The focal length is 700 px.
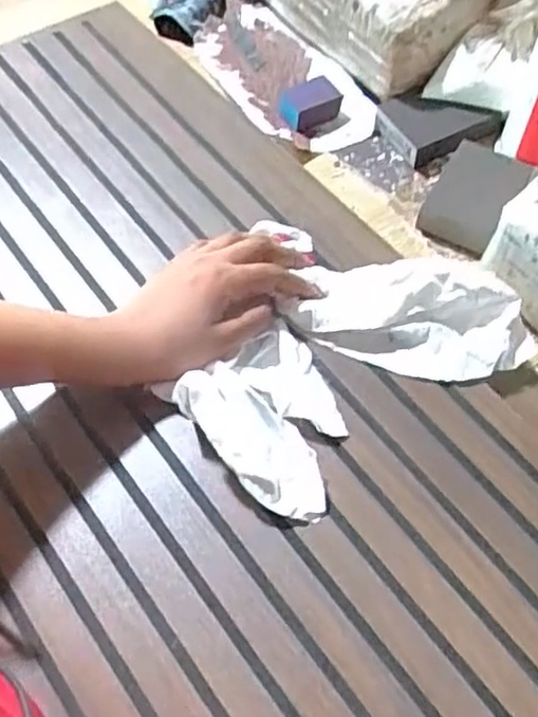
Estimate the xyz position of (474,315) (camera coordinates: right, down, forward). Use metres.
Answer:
(0.154, -0.032, 0.524)

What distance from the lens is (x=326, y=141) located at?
71.7 centimetres

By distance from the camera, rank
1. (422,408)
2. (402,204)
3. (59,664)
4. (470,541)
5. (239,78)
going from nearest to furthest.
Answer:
1. (59,664)
2. (470,541)
3. (422,408)
4. (402,204)
5. (239,78)

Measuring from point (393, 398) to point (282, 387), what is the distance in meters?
0.081

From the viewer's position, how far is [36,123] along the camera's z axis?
0.685 m

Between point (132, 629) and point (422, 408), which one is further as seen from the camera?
point (422, 408)

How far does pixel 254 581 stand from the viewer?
432 millimetres

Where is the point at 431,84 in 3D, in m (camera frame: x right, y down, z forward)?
(0.158, -0.265, 0.692)

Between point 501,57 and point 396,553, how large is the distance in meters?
0.484

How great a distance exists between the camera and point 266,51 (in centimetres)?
80.4

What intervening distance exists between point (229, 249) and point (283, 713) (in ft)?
1.013

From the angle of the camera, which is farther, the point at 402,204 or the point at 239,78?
the point at 239,78

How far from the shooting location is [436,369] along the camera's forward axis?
0.510 metres

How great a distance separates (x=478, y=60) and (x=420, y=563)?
0.477m

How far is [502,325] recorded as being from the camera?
517 millimetres

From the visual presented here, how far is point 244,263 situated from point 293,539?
196 millimetres

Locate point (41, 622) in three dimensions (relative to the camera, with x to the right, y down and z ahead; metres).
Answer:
(-0.134, 0.156, 0.413)

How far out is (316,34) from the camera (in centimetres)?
78.6

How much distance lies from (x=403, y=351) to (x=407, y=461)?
8.7 cm

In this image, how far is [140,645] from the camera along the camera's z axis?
0.409 m

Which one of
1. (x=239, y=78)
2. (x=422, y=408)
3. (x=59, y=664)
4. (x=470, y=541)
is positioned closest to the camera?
(x=59, y=664)

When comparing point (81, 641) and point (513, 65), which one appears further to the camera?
point (513, 65)

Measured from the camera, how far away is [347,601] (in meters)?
0.422
